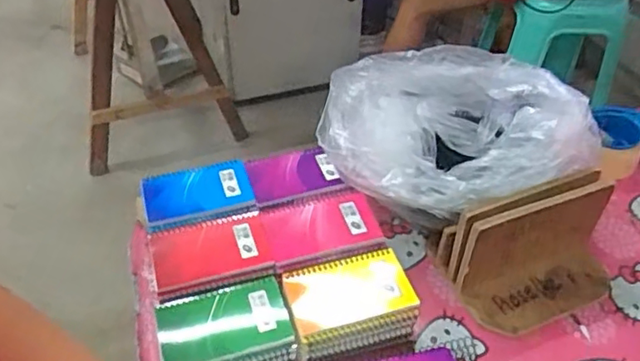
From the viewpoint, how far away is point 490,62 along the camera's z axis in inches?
29.60

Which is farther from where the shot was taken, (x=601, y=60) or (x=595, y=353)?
(x=601, y=60)

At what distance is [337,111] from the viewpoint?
0.689 m

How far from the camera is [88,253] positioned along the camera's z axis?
1.777m

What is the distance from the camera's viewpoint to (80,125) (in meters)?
1.837

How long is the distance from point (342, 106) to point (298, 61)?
1.353 metres

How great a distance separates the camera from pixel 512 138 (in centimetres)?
66.1

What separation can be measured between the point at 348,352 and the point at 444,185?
211mm

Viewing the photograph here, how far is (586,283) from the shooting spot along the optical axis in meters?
0.699

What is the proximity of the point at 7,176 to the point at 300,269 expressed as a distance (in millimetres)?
1603

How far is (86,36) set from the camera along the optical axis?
206.6 cm

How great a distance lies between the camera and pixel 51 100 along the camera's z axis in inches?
76.63

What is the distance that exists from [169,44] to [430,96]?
1.685m

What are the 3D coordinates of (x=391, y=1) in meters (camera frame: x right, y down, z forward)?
(0.250, -0.622, 2.057)

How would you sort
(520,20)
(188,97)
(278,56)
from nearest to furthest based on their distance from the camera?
(520,20)
(188,97)
(278,56)

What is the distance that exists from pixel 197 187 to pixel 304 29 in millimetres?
1303

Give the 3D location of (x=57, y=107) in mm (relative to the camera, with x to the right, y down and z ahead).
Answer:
(-850, -236, 1922)

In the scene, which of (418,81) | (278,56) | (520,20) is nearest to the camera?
(418,81)

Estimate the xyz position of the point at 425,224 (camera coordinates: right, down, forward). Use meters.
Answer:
(0.133, 0.055, 0.748)

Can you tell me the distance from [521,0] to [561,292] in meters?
1.019

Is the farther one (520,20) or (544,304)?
(520,20)

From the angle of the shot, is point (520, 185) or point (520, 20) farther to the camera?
point (520, 20)

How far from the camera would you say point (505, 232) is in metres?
0.647
